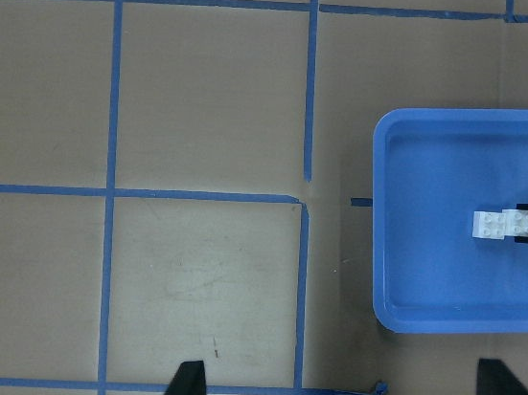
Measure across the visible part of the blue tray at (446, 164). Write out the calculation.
True size ≈ 26.3 cm
Opposite edges: (491, 110), (493, 331)
Apparent size = √((493 − 491)² + (331 − 110)²) = 221 px
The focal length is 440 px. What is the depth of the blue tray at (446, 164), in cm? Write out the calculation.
Depth = focal length × true size ÷ apparent size = 440 × 26.3 ÷ 221 = 52.4 cm
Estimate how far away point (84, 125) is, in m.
0.549
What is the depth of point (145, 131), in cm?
55.1
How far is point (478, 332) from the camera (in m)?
0.529
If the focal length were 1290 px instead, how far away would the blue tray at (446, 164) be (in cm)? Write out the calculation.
Depth = focal length × true size ÷ apparent size = 1290 × 26.3 ÷ 221 = 153.5 cm
